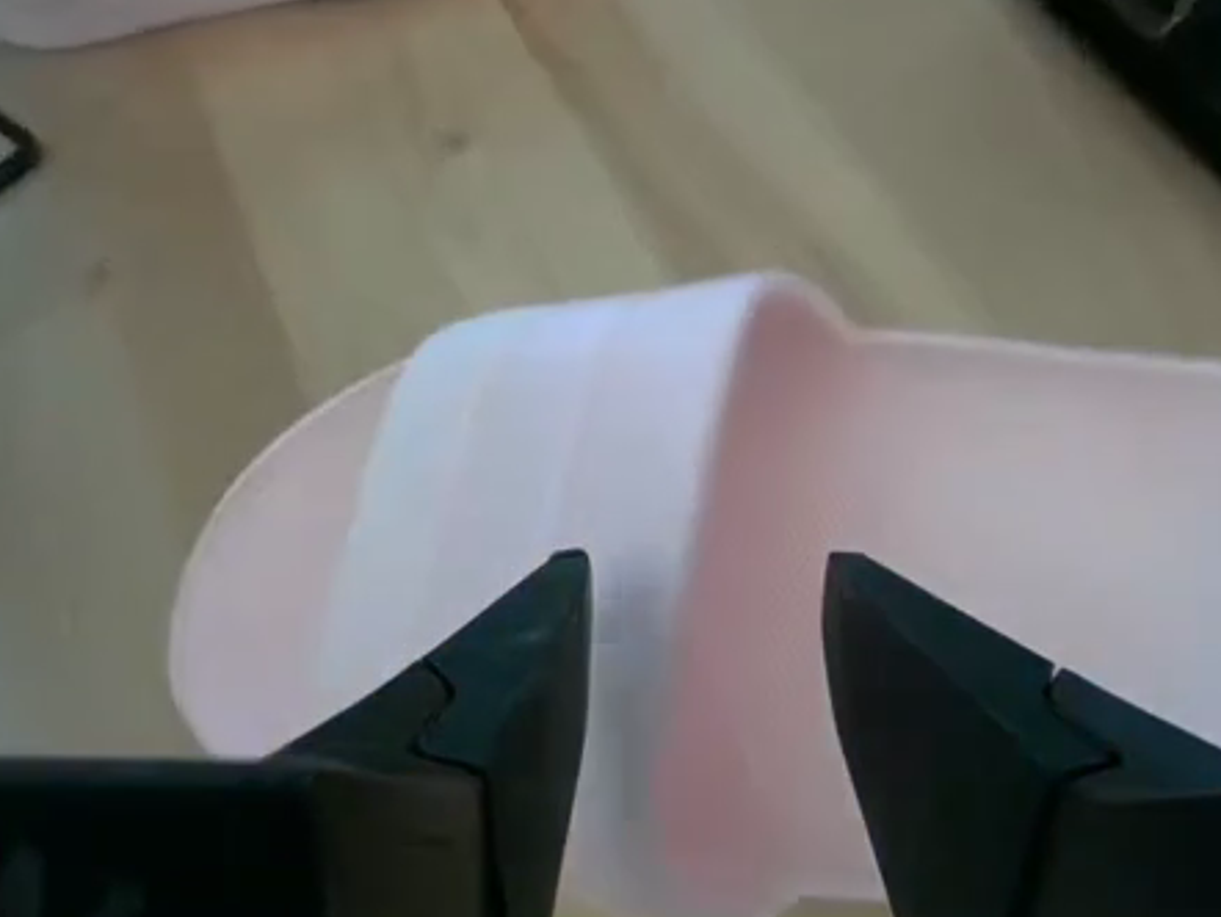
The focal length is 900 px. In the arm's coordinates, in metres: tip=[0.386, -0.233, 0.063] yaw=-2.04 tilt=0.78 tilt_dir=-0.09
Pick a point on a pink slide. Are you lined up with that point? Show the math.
Pink slide: at (1214, 526)
Going straight down, the gripper lands at: (809, 666)
Offset right in the picture ≈ 0.071 m
Offset up in the picture ≈ 0.020 m
Picture right, in the arm's axes = (cos(yaw), sin(yaw)) = (cos(-2.04), sin(-2.04)) = (-0.452, -0.892)
Picture up, in the arm's axes = (-sin(yaw), cos(yaw)) = (0.892, -0.452)
Move = offset right × picture right + offset up × picture up = 0.071 × (-0.452, -0.892) + 0.020 × (0.892, -0.452) = (-0.014, -0.072) m
Target = tip + move = (0.386, -0.233) + (-0.014, -0.072) = (0.372, -0.305) m
Distance to move = √((-0.014)² + (-0.072)²) = 0.073 m
Lined up (within 0.02 m)? 0.073 ≥ 0.02, so no
